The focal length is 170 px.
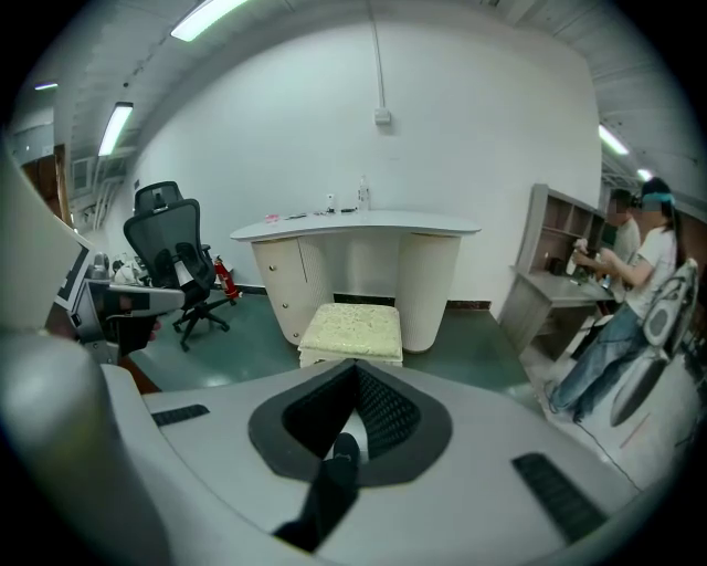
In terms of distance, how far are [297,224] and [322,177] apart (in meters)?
0.48

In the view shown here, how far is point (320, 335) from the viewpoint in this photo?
21.67 inches

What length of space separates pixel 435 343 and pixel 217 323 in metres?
1.74

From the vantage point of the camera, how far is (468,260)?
103.4 centimetres

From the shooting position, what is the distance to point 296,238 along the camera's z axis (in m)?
0.68

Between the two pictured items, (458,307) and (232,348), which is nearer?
(232,348)

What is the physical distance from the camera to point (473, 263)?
3.406 feet

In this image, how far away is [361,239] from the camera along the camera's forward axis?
1122 millimetres

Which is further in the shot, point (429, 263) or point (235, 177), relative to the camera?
point (235, 177)

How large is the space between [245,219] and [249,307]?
2.574ft

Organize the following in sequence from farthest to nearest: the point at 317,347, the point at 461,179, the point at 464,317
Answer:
the point at 464,317, the point at 461,179, the point at 317,347

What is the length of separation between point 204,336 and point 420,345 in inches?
63.72

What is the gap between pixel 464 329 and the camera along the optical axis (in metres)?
1.05

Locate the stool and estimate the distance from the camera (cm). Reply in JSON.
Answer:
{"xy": [354, 328], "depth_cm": 57.1}

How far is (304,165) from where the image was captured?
916mm

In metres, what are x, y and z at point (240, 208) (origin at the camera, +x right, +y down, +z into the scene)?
(-0.924, -0.575, 1.121)

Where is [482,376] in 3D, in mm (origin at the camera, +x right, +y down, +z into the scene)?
(722, 550, 735)

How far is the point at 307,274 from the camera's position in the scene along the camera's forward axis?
2.547 feet
